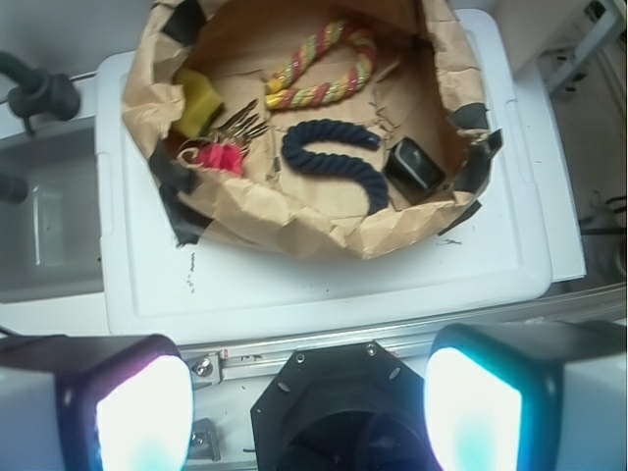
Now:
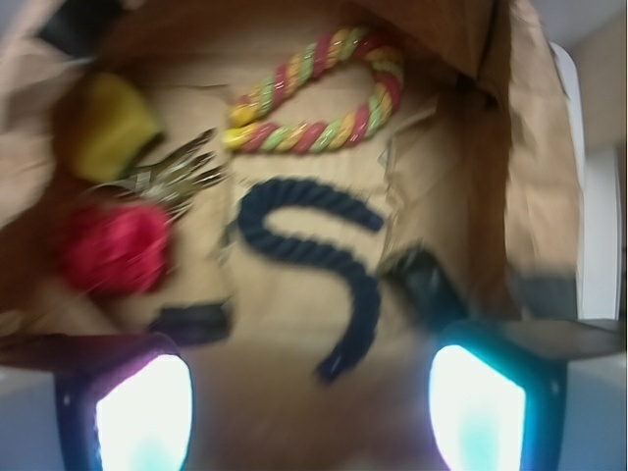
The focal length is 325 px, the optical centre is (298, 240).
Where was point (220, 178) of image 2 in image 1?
[265, 128]
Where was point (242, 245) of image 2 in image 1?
[287, 170]
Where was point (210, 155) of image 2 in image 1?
[257, 115]
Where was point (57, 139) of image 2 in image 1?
hidden
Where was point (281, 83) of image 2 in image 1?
[296, 63]
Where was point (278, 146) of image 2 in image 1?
[301, 102]
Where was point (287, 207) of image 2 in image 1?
[312, 141]
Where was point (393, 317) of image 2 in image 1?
[399, 201]
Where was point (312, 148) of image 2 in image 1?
[323, 101]
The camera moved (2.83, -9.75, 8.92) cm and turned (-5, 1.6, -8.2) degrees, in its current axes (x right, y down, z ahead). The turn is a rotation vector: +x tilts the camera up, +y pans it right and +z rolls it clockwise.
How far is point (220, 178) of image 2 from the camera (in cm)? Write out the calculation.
In image 1: (265, 128)
Lens distortion: small
With the camera's turn undone = (265, 128) rotated by (5, -1.6, 8.2) degrees = (274, 91)
Parallax in y = 91 − 178 = -87 px
Pixels from centre = 91 − 240 = -149 px
Depth = (focal length × move down − pixels from centre × move ahead) ÷ parallax = (325 × (-9.75) − (-149) × 8.92) ÷ (-87) = (-3168.75 − (-1329.08)) ÷ (-87) = -1839.67 ÷ (-87) = 21.1 cm
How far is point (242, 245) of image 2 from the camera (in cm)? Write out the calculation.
In image 1: (287, 170)
Lens distortion: small
With the camera's turn undone = (287, 170) rotated by (5, -1.6, 8.2) degrees = (290, 138)
Parallax in y = 138 − 245 = -107 px
Pixels from centre = 138 − 240 = -102 px
Depth = (focal length × move down − pixels from centre × move ahead) ÷ parallax = (325 × (-9.75) − (-102) × 8.92) ÷ (-107) = (-3168.75 − (-909.84)) ÷ (-107) = -2258.91 ÷ (-107) = 21.1 cm
